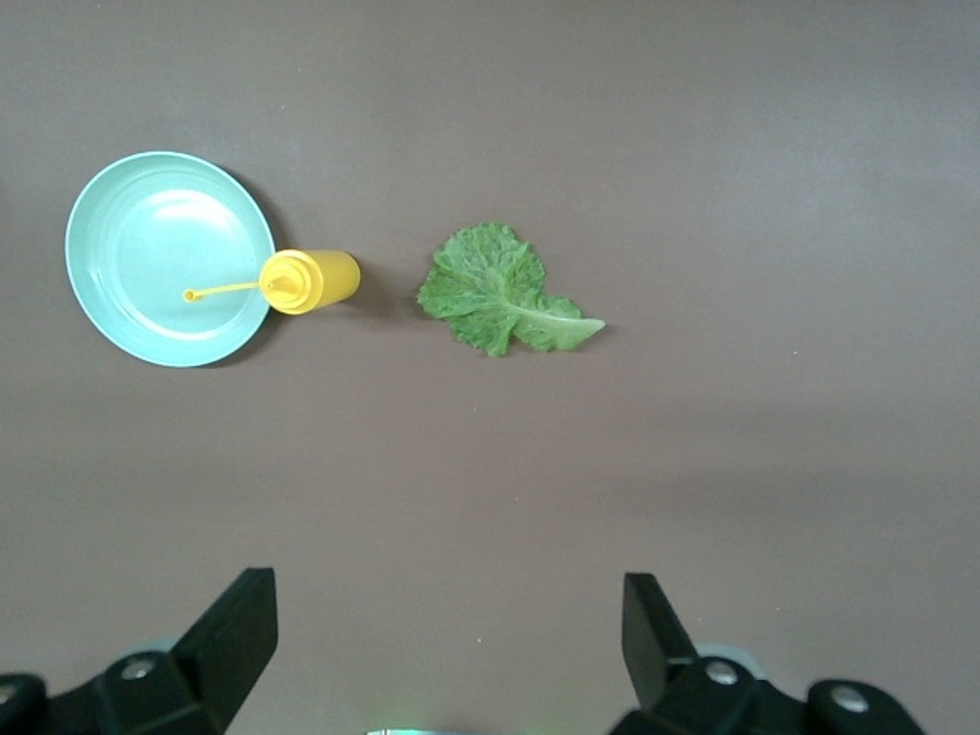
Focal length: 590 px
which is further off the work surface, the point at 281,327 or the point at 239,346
Of the point at 281,327 and the point at 239,346, the point at 239,346 is higher.

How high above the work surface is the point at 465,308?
Measured up from the work surface, the point at 465,308 is at 21 mm.

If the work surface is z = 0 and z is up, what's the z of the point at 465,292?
Relative to the work surface, the height of the point at 465,292 is 16 mm.

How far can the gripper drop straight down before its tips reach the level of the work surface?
The fingertips are 434 mm off the work surface.

